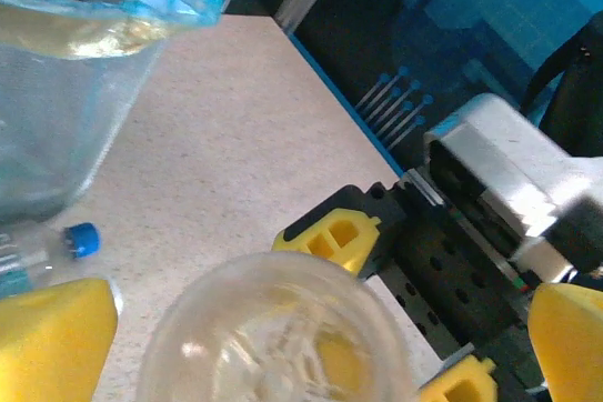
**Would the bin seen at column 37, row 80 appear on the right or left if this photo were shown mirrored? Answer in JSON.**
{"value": "right"}

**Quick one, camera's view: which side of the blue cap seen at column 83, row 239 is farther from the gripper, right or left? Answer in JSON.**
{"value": "left"}

